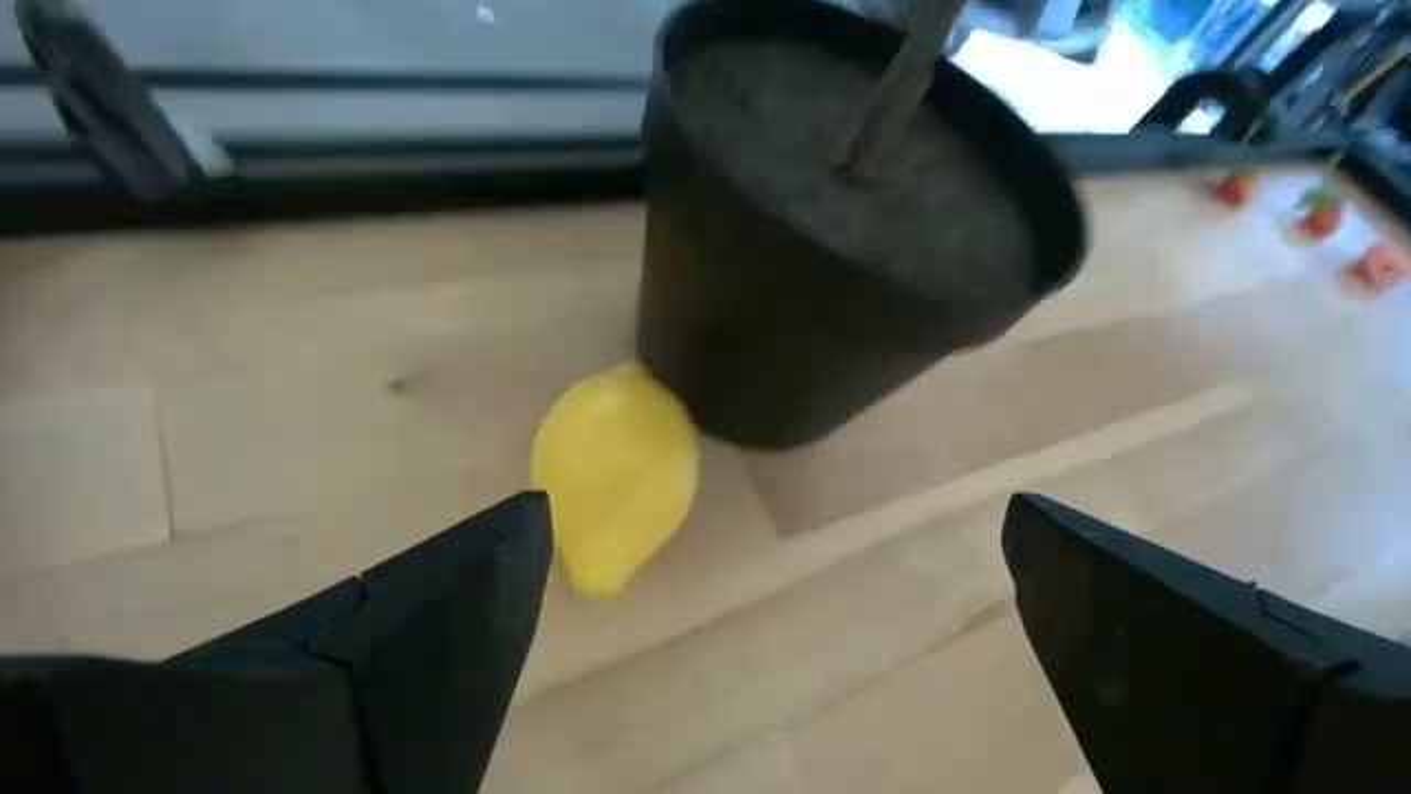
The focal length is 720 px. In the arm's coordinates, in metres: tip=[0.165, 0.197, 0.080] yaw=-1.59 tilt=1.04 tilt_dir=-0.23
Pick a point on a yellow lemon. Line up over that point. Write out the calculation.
Yellow lemon: pixel (614, 473)
Going straight down, the gripper lands at: (619, 702)
Offset right in the image: about -0.013 m
Offset up in the image: about 0.050 m
Image right, in the arm's axes = (cos(yaw), sin(yaw)) = (cos(-1.59), sin(-1.59)) = (-0.019, -1.000)
Image up, in the arm's axes = (-sin(yaw), cos(yaw)) = (1.000, -0.019)
Move = offset right * image right + offset up * image up = -0.013 * (-0.019, -1.000) + 0.050 * (1.000, -0.019) = (0.050, 0.012) m
Target = tip + move = (0.165, 0.197) + (0.050, 0.012) = (0.215, 0.209) m
Length of the move = sqrt(0.050^2 + 0.012^2) = 0.051 m
Lined up before the move (within 0.02 m)? 0.051 >= 0.02, so no
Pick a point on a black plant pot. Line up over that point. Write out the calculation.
Black plant pot: pixel (849, 223)
Going straight down, the gripper lands at: (619, 702)
Offset right in the image: about 0.032 m
Offset up in the image: about 0.101 m
Image right, in the arm's axes = (cos(yaw), sin(yaw)) = (cos(-1.59), sin(-1.59)) = (-0.019, -1.000)
Image up, in the arm's axes = (-sin(yaw), cos(yaw)) = (1.000, -0.019)
Move = offset right * image right + offset up * image up = 0.032 * (-0.019, -1.000) + 0.101 * (1.000, -0.019) = (0.100, -0.034) m
Target = tip + move = (0.165, 0.197) + (0.100, -0.034) = (0.265, 0.163) m
Length of the move = sqrt(0.100^2 + (-0.034)^2) = 0.106 m
Lined up before the move (within 0.02 m)? 0.106 >= 0.02, so no
